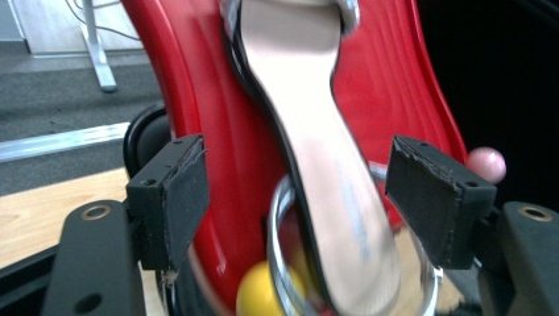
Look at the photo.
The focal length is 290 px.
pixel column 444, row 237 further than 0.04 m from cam Yes
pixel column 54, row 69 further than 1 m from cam Yes
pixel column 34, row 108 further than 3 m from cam No
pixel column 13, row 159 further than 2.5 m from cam No
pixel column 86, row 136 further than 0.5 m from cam Yes
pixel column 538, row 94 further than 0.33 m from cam Yes
